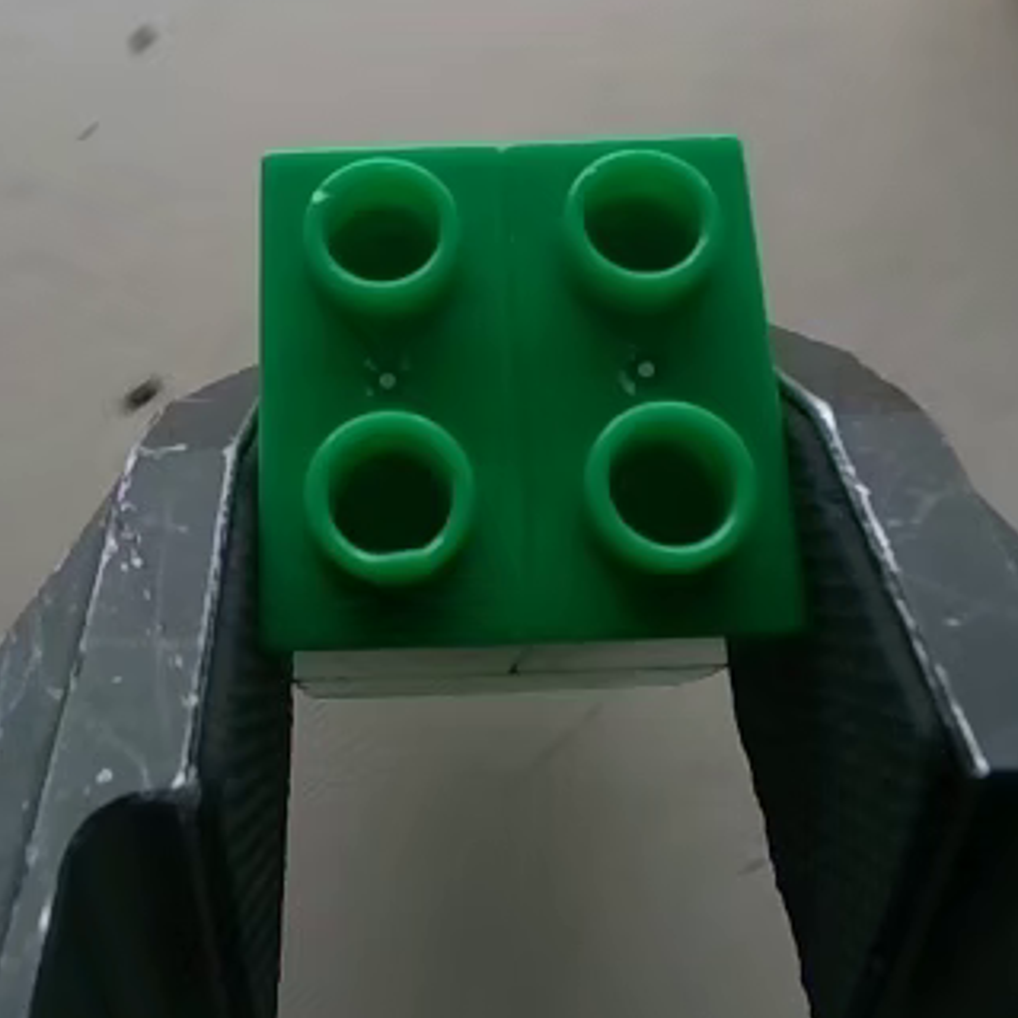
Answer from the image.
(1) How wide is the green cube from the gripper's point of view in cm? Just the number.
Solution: 3.1
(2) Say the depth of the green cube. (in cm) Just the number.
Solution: 7.6
